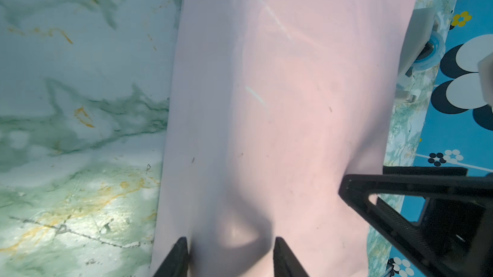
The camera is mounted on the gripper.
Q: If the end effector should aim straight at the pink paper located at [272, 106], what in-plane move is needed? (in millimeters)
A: 18 mm to the right, 60 mm up
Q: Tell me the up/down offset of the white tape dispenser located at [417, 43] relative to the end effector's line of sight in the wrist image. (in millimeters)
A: 67 mm up
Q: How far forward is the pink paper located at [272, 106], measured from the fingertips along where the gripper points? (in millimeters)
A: 15 mm
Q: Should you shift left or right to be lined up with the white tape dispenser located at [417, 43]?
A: Right
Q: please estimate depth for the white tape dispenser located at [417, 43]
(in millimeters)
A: 255 mm
